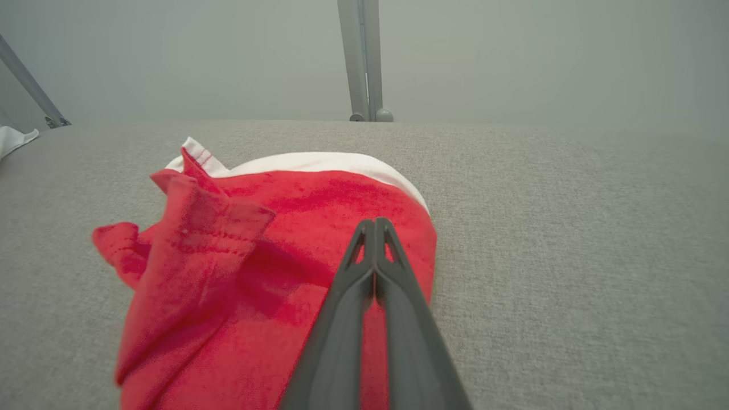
<question>How far does the surface at (441, 296) lie from the point of view of this shot? Give it in m. Number only.</question>
<answer>0.153</answer>
<question>Say the depth of the surface at (349, 39). Give it in m. Number only.</question>
<answer>0.513</answer>
<question>The surface at (116, 324) is how far from the camera? Give it in m. Number only.</question>
<answer>0.157</answer>
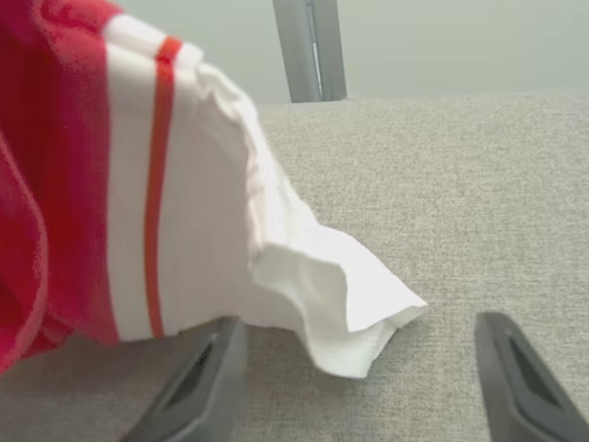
<question>How far does the surface at (277, 375) lie from the point of view of this shot? Give it in m. Number only.</question>
<answer>0.191</answer>
<question>Say the depth of the surface at (395, 226). Give it in m. Number only.</question>
<answer>0.250</answer>
<question>The surface at (406, 187) is how far from the camera? Give it in m. Number only.</question>
<answer>0.276</answer>
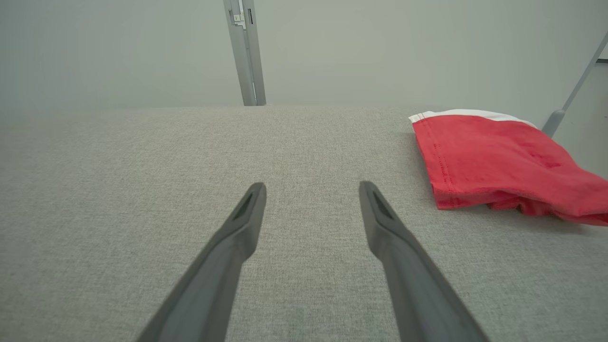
<question>How far does the folded garment at (498, 161) lie from the point of view of this shot? Give it in m. Number only.</question>
<answer>0.209</answer>
<question>Say the depth of the surface at (427, 61). Give it in m. Number only.</question>
<answer>0.598</answer>
<question>The surface at (327, 124) is how far from the camera? Give it in m. Number only.</question>
<answer>0.346</answer>
